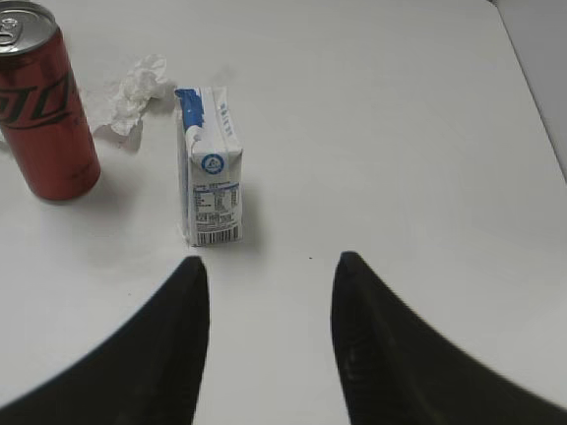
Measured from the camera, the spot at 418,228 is 39.8cm away.
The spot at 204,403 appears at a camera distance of 30.1cm.
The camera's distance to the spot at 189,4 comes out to 55.7cm.
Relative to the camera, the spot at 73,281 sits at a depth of 34.0cm.
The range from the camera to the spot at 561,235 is 40.9cm.
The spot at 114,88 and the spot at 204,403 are 30.5cm apart.
